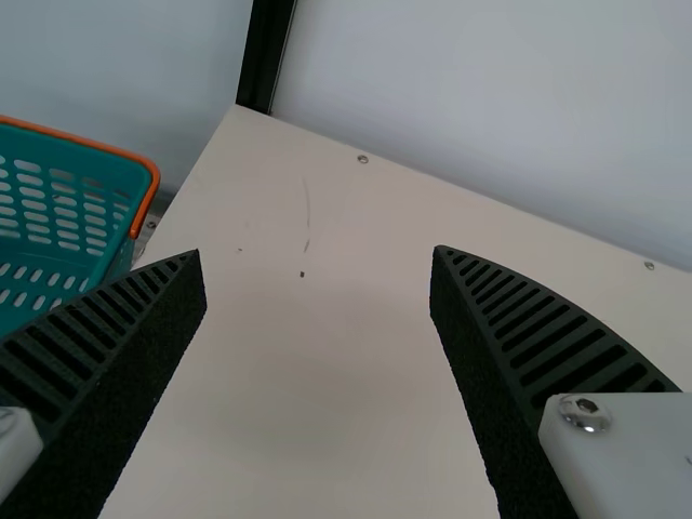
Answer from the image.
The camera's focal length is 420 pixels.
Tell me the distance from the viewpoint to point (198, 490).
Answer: Estimated at 24.5 centimetres.
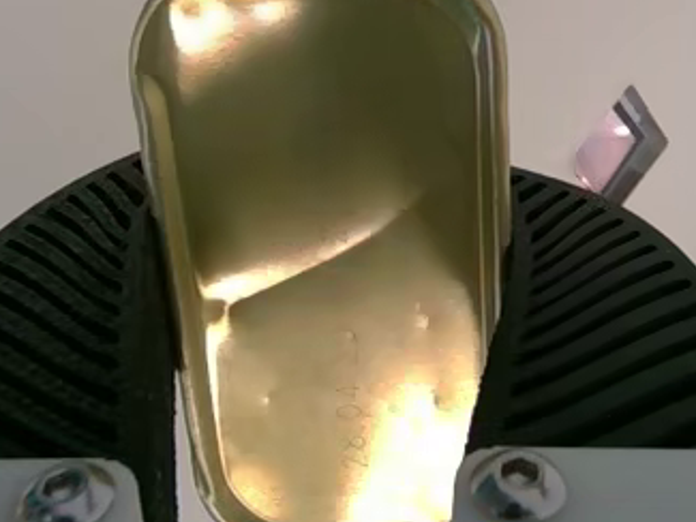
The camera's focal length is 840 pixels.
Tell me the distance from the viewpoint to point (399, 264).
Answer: Estimated at 11.6 centimetres.
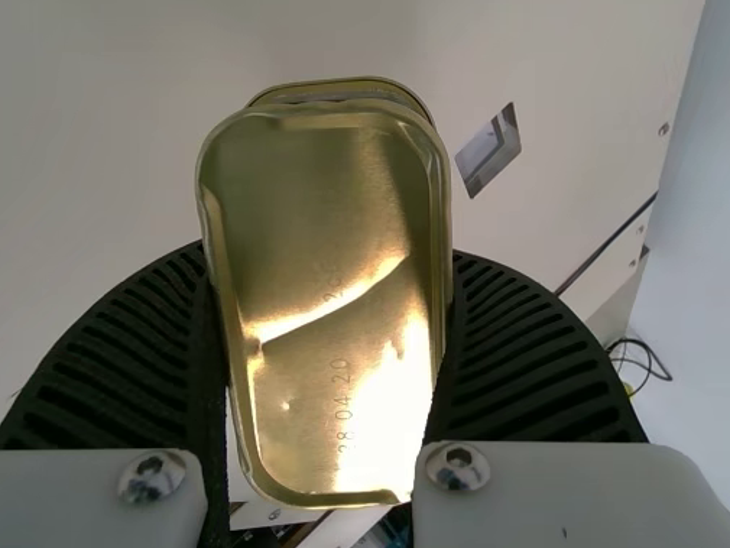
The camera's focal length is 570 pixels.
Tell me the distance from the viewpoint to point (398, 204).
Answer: Estimated at 10.7 centimetres.
